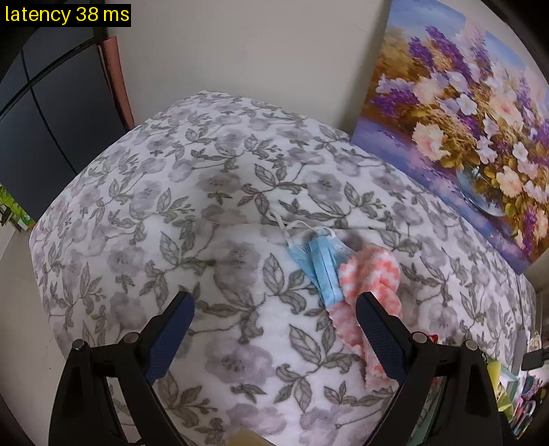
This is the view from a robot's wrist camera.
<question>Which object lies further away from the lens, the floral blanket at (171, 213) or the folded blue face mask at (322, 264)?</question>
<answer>floral blanket</answer>
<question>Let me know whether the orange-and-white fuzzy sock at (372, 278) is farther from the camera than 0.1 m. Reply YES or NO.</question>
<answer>YES</answer>
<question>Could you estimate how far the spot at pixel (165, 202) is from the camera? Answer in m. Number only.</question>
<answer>0.31</answer>
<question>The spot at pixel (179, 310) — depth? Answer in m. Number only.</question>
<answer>0.09</answer>
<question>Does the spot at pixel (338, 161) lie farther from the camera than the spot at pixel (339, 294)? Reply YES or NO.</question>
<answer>YES</answer>
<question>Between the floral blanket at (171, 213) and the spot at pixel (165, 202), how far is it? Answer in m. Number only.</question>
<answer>0.03</answer>
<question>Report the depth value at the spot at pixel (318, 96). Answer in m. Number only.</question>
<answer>0.41</answer>
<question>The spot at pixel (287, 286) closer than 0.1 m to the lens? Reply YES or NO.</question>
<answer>NO</answer>
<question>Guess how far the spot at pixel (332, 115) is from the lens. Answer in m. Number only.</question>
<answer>0.43</answer>
